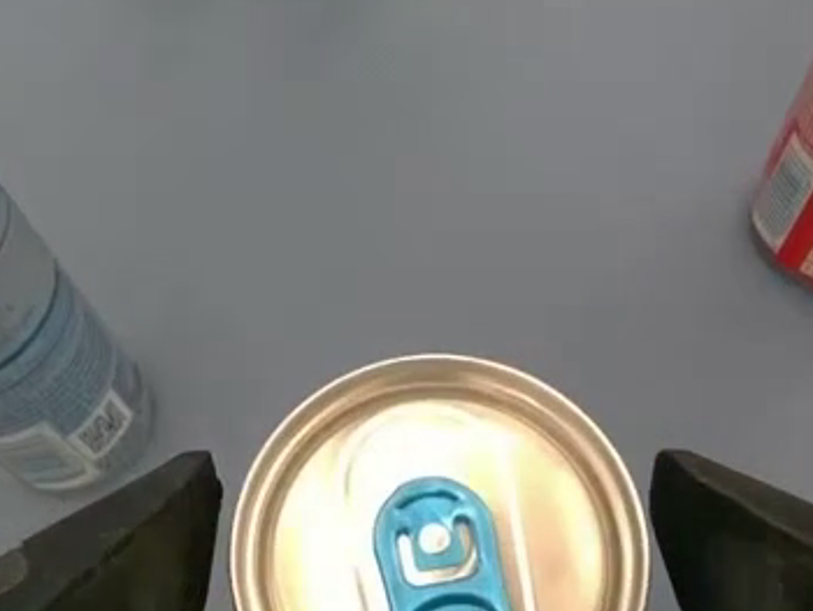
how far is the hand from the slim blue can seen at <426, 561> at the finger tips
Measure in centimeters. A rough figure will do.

~2 cm

